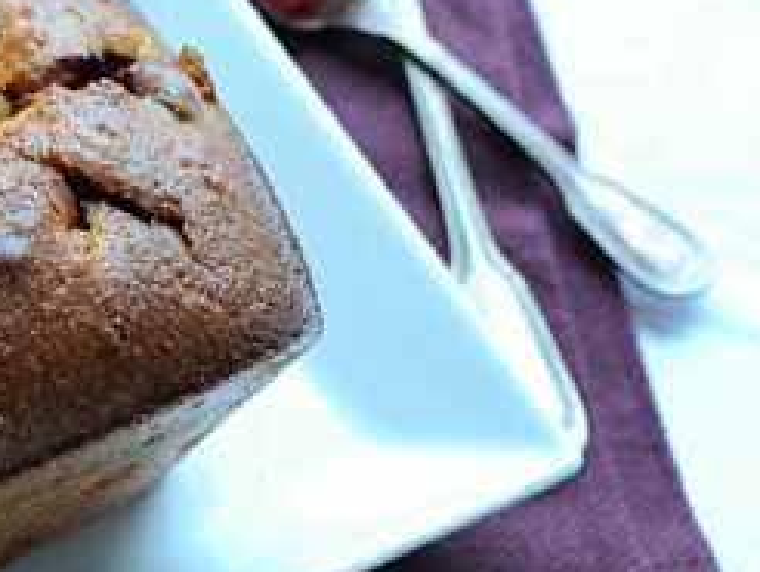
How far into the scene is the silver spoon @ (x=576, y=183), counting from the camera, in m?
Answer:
Approximately 0.567 metres.
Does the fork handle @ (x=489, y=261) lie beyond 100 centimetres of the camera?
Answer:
no
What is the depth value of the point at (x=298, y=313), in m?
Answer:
Somewhere near 0.475 metres.
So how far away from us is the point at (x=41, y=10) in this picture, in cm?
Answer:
Approximately 49.2 centimetres.
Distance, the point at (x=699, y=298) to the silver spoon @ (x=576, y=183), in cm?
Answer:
They're about 3.4 centimetres apart.
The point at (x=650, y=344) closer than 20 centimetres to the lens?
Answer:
no
